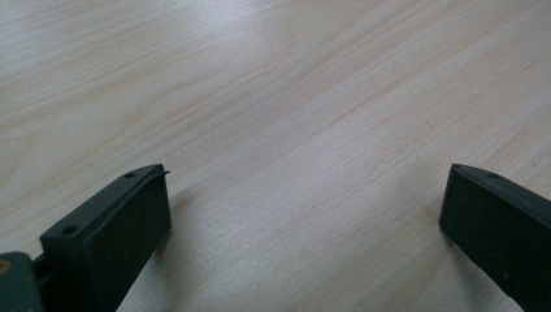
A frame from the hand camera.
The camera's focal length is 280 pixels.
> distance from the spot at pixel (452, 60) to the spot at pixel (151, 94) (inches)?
5.7 in or so.
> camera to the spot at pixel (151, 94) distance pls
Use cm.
About 12.9 cm.
